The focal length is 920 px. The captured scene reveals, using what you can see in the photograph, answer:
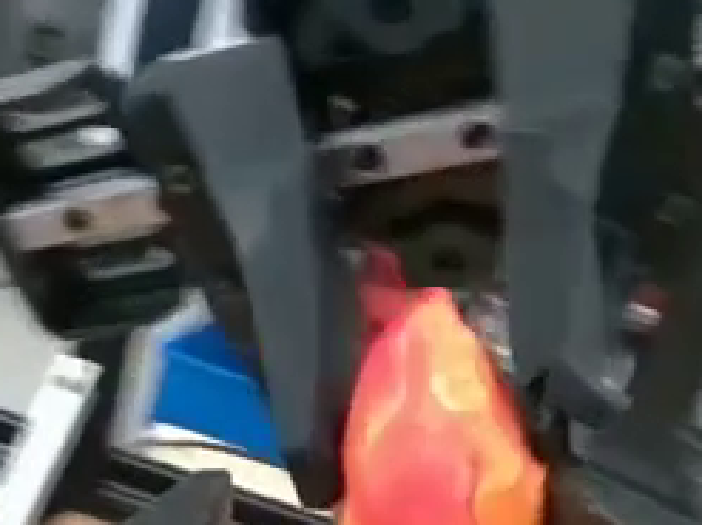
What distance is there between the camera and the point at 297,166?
0.144m

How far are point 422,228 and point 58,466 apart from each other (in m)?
0.443

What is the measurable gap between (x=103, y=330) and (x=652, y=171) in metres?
0.116

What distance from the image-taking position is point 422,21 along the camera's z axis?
172mm

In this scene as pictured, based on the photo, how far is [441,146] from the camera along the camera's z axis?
0.566ft

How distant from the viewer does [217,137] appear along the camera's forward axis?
15.1 cm

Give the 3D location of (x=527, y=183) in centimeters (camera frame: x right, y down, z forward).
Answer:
(2.3, -1.0, 12.5)

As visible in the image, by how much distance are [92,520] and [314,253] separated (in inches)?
20.37

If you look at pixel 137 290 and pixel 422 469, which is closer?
pixel 422 469

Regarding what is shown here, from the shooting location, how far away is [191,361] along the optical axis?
212.7 centimetres

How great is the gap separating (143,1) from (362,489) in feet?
1.587

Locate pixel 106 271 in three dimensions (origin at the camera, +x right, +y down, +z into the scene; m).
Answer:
(-0.055, 0.002, 0.203)

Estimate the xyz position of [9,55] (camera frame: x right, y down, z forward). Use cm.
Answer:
(-193.5, -116.5, 520.2)

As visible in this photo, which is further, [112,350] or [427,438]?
[112,350]

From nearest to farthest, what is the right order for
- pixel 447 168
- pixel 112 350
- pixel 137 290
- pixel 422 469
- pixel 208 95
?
pixel 422 469, pixel 208 95, pixel 447 168, pixel 137 290, pixel 112 350

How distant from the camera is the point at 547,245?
0.117 metres

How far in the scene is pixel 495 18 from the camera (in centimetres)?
14.5

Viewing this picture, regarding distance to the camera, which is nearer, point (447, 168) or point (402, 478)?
point (402, 478)

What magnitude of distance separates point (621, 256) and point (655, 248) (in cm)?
4.1

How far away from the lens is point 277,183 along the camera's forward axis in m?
0.143

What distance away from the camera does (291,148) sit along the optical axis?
14.7 centimetres

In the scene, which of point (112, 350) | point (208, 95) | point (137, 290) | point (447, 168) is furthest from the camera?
point (112, 350)
